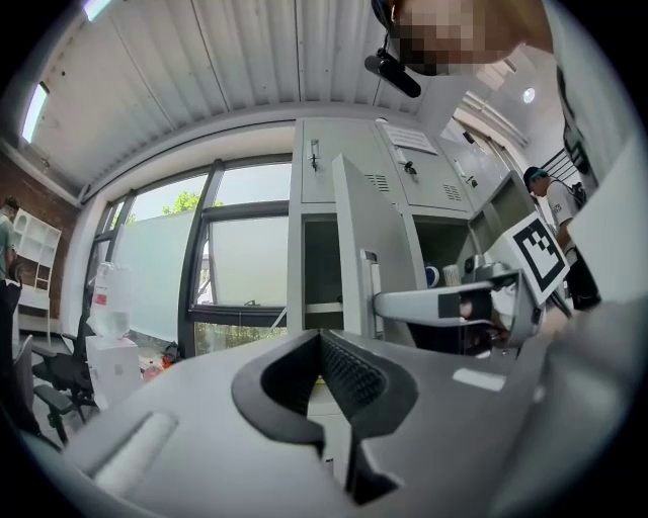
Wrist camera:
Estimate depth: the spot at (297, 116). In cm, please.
112.2 centimetres
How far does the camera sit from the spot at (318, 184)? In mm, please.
384 millimetres
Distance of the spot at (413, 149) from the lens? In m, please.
0.458 metres
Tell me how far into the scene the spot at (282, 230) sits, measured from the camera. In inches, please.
50.5 inches
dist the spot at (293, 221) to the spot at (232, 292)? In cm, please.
112.2 centimetres
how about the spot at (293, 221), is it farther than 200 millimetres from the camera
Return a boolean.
true
